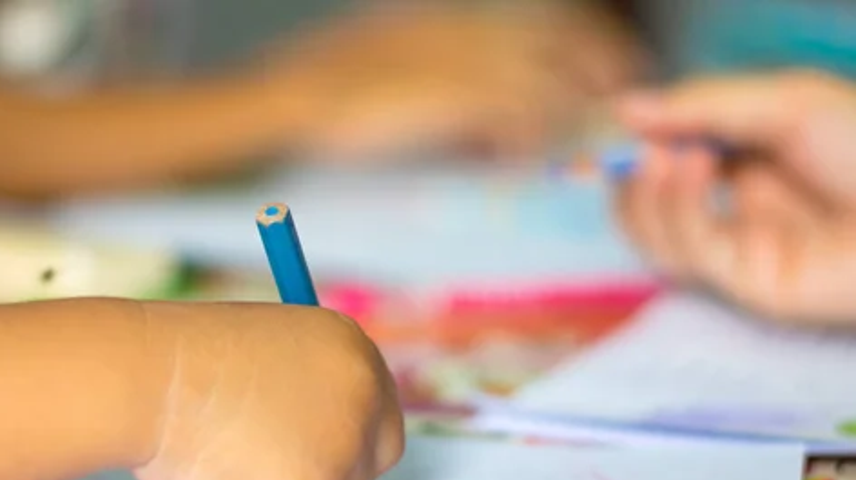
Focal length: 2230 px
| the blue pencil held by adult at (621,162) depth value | 80.0 centimeters. |
